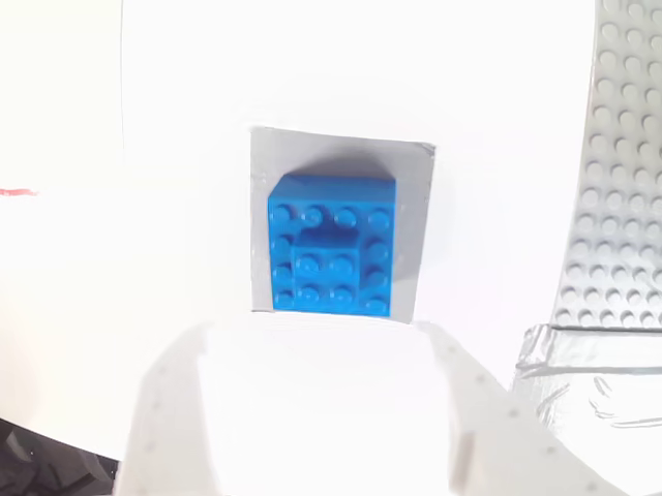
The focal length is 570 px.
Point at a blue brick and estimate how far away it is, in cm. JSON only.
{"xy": [333, 245], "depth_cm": 13.7}
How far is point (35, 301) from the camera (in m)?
0.187
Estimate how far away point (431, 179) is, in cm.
15.6
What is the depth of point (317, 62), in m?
0.146
